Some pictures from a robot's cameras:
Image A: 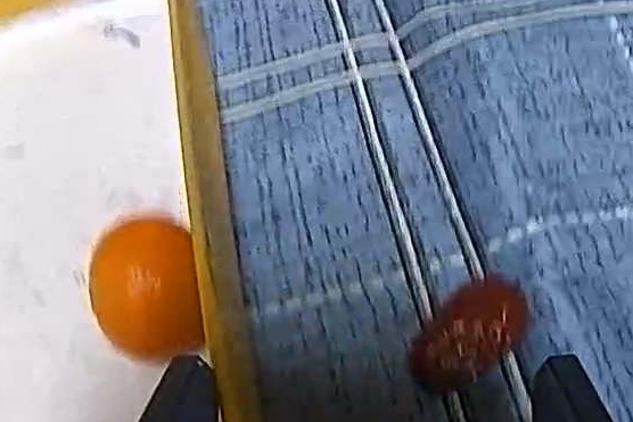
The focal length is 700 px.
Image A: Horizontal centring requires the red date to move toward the left.
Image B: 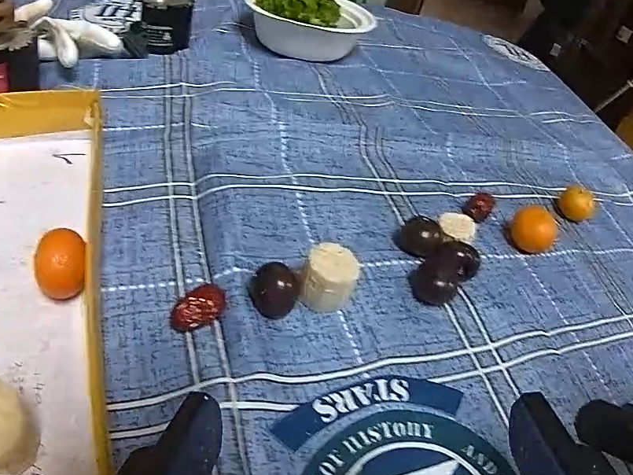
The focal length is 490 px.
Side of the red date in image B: left.
